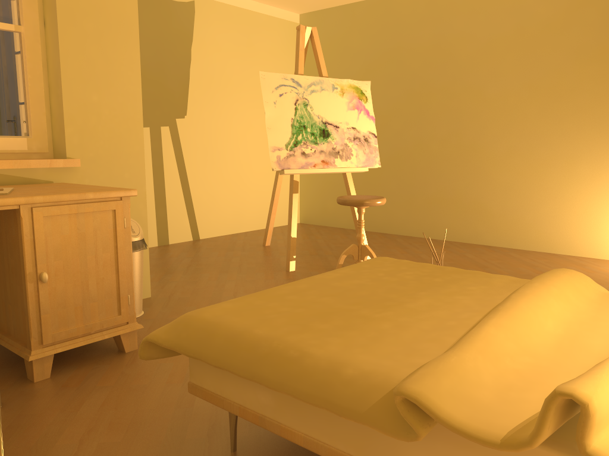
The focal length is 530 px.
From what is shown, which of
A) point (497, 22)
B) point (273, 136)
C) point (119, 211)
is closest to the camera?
point (119, 211)

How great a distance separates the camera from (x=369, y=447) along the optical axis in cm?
115

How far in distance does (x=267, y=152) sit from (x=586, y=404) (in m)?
5.20

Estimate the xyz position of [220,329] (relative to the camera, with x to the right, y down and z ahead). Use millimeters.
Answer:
(-223, 271, 1409)

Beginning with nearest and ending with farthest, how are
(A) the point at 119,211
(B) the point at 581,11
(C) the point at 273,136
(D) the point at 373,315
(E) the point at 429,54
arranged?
1. (D) the point at 373,315
2. (A) the point at 119,211
3. (C) the point at 273,136
4. (B) the point at 581,11
5. (E) the point at 429,54

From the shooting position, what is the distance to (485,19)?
4662mm

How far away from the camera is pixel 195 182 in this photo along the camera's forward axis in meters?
5.11

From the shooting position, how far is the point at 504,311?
1.32 m

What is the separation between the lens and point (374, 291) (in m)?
1.74

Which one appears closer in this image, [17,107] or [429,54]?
[17,107]

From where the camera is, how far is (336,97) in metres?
4.15

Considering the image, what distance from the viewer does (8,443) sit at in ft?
5.28

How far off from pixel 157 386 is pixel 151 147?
3116 millimetres

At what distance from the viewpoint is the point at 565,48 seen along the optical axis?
4.28 m

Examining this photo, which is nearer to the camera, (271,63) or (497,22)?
(497,22)

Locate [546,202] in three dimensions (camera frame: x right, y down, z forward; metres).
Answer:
(2.07, -0.22, 4.51)

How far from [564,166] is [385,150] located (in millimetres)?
1743

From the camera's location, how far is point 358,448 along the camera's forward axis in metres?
1.17

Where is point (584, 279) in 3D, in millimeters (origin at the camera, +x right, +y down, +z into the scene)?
(926, 172, 1745)

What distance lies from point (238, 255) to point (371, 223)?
1798 millimetres

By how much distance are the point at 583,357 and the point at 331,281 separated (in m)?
0.87

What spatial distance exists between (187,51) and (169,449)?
4088mm

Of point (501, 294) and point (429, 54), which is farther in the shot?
point (429, 54)
